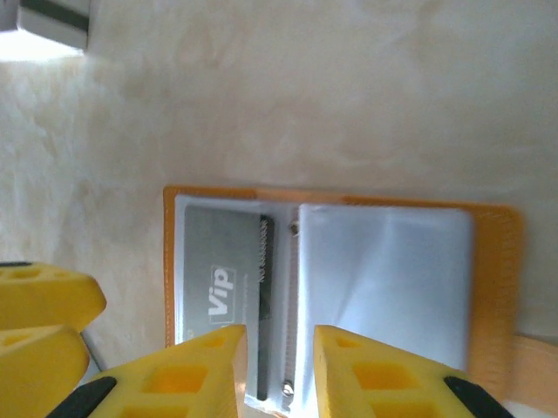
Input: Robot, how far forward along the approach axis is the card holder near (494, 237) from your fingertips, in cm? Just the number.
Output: 2.5
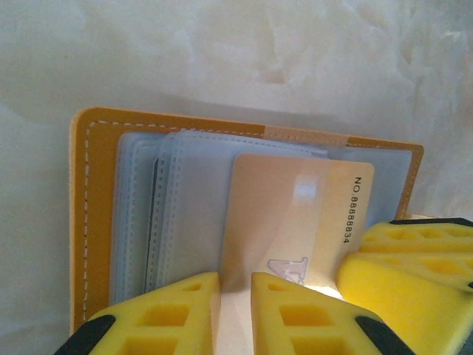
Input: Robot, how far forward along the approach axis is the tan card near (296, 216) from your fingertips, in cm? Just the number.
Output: 1.0
